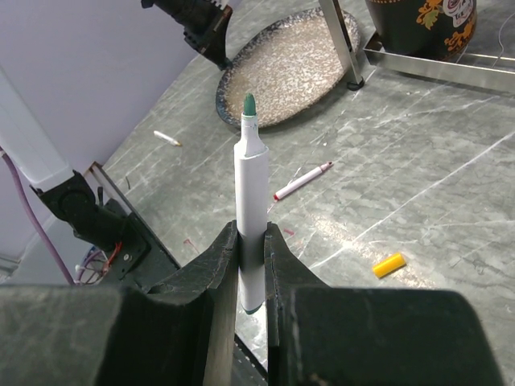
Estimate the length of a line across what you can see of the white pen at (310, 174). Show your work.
Physical size ~ 8.8 cm
Edge pixels: (274, 198), (331, 161)
Size in the image = sqrt((331 - 274)**2 + (198 - 161)**2) = 68 px
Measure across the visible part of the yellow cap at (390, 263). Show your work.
Physical size ~ 3.0 cm
Edge pixels: (374, 273), (402, 257)
Size in the image = sqrt((402 - 374)**2 + (273 - 257)**2) = 32 px
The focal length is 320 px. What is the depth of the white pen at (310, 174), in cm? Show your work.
Distance from the camera = focal length * physical size / size in the image = 320 * 8.8 / 68 = 41.4 cm
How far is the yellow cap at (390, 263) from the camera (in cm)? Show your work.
Distance from the camera = focal length * physical size / size in the image = 320 * 3.0 / 32 = 30.0 cm
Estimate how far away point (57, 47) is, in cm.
64.2
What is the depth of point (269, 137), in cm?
49.2
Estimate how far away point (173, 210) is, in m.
0.53
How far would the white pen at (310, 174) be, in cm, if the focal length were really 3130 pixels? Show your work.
Distance from the camera = focal length * physical size / size in the image = 3130 * 8.8 / 68 = 405.1 cm
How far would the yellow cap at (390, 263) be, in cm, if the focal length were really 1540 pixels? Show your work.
Distance from the camera = focal length * physical size / size in the image = 1540 * 3.0 / 32 = 144.4 cm
